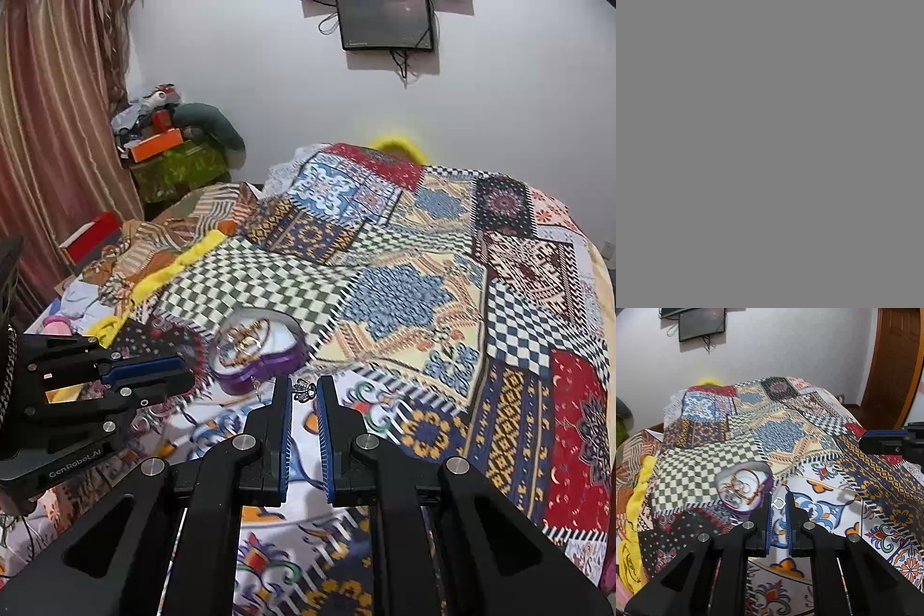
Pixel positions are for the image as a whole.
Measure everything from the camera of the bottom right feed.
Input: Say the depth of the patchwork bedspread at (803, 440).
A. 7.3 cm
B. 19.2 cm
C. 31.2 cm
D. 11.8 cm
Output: C. 31.2 cm
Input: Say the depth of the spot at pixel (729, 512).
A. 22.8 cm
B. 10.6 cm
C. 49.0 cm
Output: A. 22.8 cm
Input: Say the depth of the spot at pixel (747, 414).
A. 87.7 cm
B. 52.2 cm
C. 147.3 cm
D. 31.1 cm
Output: B. 52.2 cm
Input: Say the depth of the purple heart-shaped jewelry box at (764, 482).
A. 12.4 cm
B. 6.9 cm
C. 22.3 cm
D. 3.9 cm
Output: C. 22.3 cm
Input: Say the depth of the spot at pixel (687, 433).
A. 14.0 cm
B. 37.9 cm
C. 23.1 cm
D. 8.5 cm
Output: B. 37.9 cm
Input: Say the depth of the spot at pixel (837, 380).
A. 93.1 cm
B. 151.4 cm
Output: B. 151.4 cm
